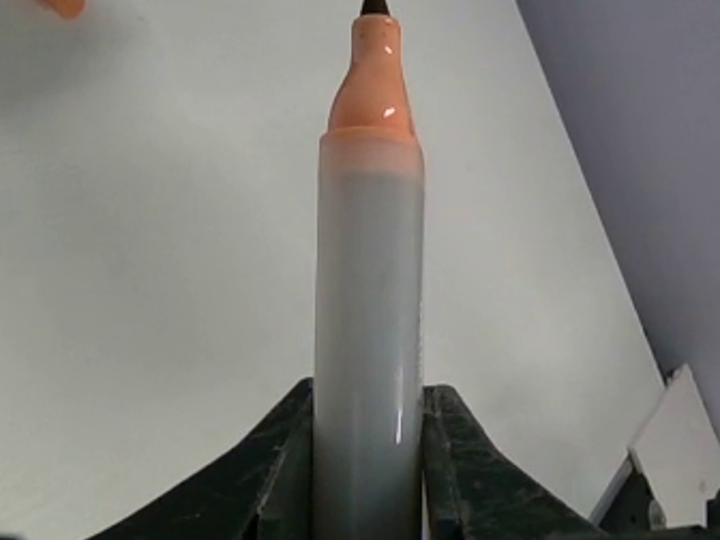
How far apart, point to point, are the marker at pixel column 367, row 232 and pixel column 168, row 530?
1: 52 mm
2: 110 mm
3: 24 mm
-> 1
How much more remote from the camera is pixel column 187, row 348 than the marker at pixel column 367, row 232?
1: 207 mm
2: 314 mm
-> 1
camera to pixel column 603, row 427 distance pls
1: 162 mm
2: 312 mm
3: 599 mm
-> 3
farther from camera: pixel column 498, row 266 or pixel column 168, row 530?
1: pixel column 498, row 266
2: pixel column 168, row 530
-> 1
Which of pixel column 577, row 46 or pixel column 110, row 127 is the shorter distance from the camera?
1: pixel column 577, row 46
2: pixel column 110, row 127
-> 2
